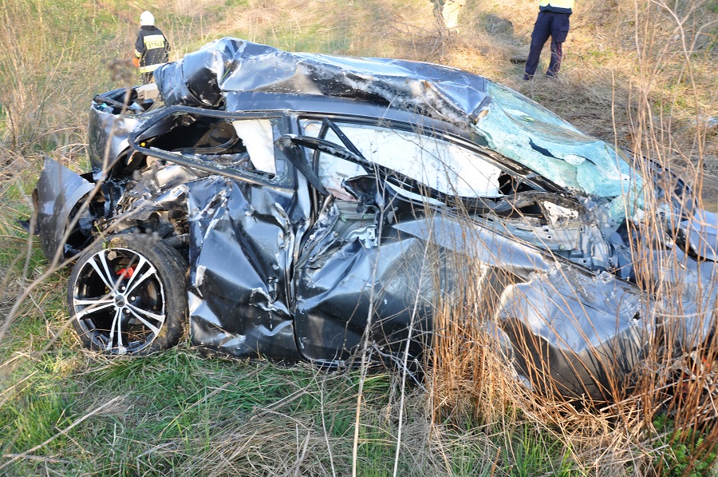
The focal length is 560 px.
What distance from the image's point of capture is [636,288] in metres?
2.45

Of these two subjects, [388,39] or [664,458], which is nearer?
[664,458]

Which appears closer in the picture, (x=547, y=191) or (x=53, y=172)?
(x=547, y=191)

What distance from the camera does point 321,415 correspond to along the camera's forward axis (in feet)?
8.98

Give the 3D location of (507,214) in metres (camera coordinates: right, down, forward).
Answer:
(0.71, -0.11, 2.65)

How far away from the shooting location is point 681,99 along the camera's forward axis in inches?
228

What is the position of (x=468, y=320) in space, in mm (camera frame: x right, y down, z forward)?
(466, 349, 2367)

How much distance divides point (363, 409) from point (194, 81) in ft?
7.28

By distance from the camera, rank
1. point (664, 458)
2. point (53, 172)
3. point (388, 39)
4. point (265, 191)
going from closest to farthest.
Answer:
point (664, 458) → point (265, 191) → point (53, 172) → point (388, 39)

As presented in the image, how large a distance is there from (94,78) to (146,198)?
13.5 ft

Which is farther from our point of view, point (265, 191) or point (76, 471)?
point (265, 191)

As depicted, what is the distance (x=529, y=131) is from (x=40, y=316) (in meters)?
3.17

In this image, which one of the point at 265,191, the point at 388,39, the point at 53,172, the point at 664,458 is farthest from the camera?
the point at 388,39

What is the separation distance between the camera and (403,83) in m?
3.15

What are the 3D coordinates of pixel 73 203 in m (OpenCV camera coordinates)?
(-1.70, -0.21, 3.31)

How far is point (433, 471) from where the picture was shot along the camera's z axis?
236 centimetres

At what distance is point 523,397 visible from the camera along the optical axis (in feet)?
8.11

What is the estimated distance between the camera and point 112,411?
2744mm

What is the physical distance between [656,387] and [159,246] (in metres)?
2.56

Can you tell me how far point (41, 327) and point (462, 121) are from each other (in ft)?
9.07

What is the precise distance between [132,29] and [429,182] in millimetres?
9419

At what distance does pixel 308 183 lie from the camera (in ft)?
9.69

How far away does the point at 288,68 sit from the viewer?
3.30 m
